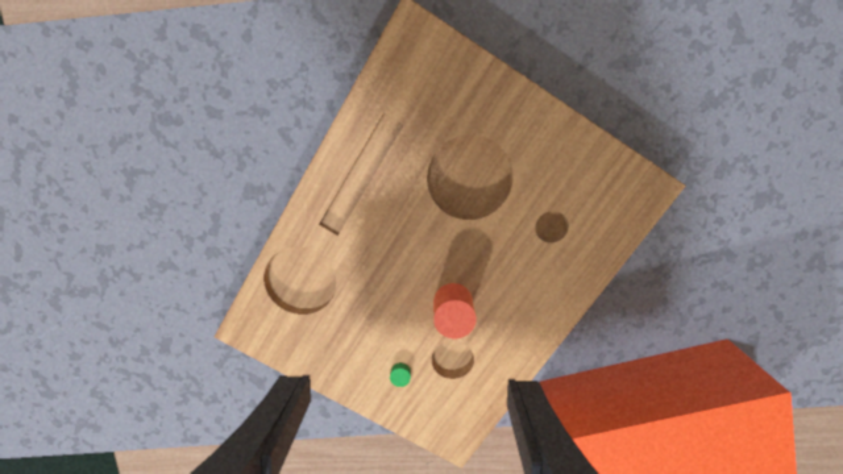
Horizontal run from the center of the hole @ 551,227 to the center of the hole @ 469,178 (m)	0.05
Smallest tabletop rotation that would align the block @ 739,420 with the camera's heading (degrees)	72
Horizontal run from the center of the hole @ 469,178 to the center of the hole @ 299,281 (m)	0.10
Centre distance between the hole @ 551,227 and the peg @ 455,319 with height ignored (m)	0.06
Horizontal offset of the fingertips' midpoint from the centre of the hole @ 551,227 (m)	0.07
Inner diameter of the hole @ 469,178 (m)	0.04
